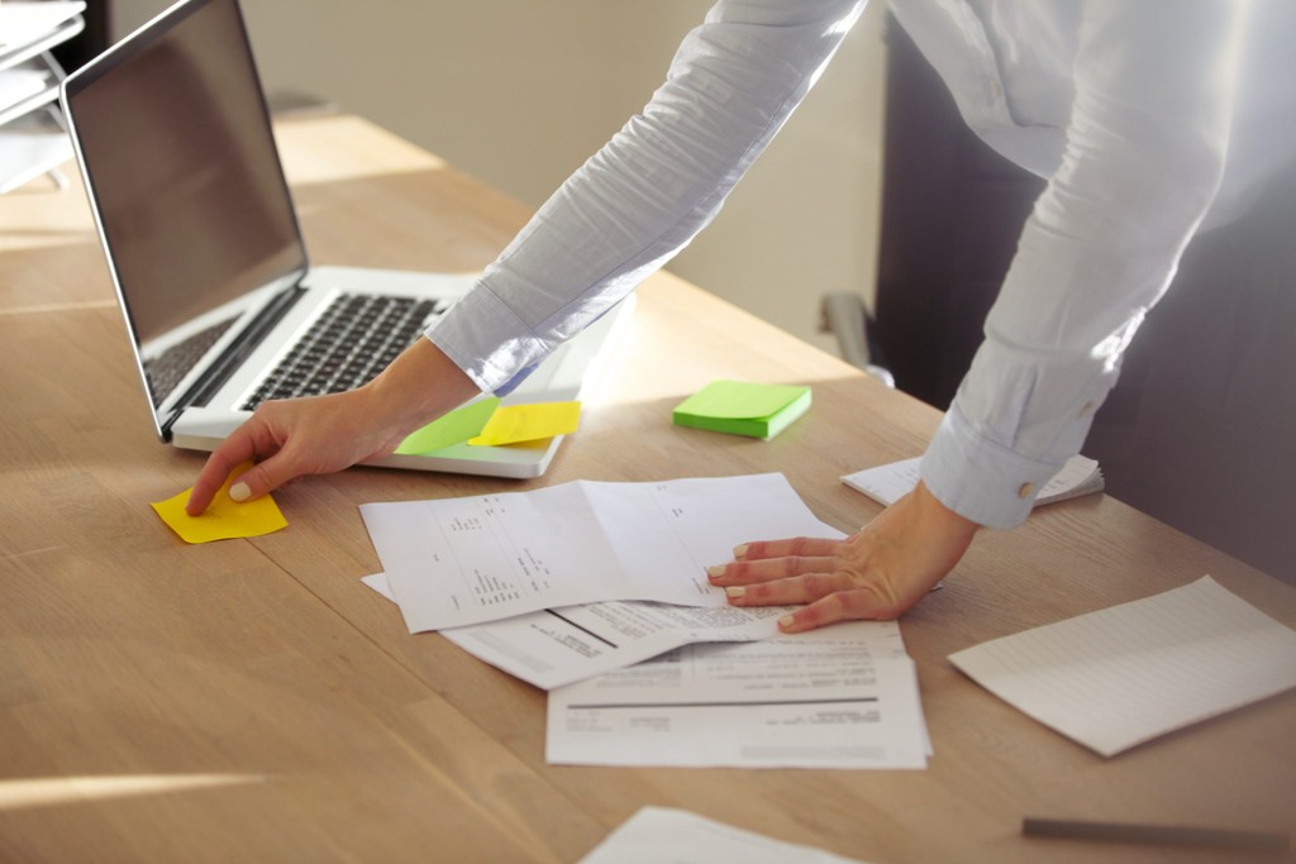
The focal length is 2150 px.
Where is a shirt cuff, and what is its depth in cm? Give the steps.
Pixel: (981, 475)
Edge pixels: (928, 444), (1033, 505)
Size in the image = √((1033 − 928)² + (505 − 444)²) = 121 px
Actual size ≈ 6.5 cm
Depth = focal length × actual size / size in the image = 2150 × 6.5 / 121 = 115.5 cm
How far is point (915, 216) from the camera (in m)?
1.74
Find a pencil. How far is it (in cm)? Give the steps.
Pixel: (1156, 834)
Edge pixels: (1021, 826), (1289, 843)
Size in the image = √((1289 − 1021)² + (843 − 826)²) = 269 px
Actual size ≈ 12.9 cm
Depth = focal length × actual size / size in the image = 2150 × 12.9 / 269 = 103.1 cm
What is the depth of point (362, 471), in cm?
136.1
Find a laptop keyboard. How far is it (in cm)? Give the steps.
Pixel: (347, 345)
Edge pixels: (241, 406), (443, 300)
Size in the image = √((443 − 241)² + (406 − 300)²) = 228 px
Actual size ≈ 16.0 cm
Depth = focal length × actual size / size in the image = 2150 × 16.0 / 228 = 150.9 cm
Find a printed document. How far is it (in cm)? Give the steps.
Pixel: (600, 635)
Edge pixels: (367, 585), (896, 631)
Size in the image = √((896 − 367)² + (631 − 585)²) = 531 px
Actual size ≈ 29.0 cm
Depth = focal length × actual size / size in the image = 2150 × 29.0 / 531 = 117.4 cm
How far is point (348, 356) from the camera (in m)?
1.48
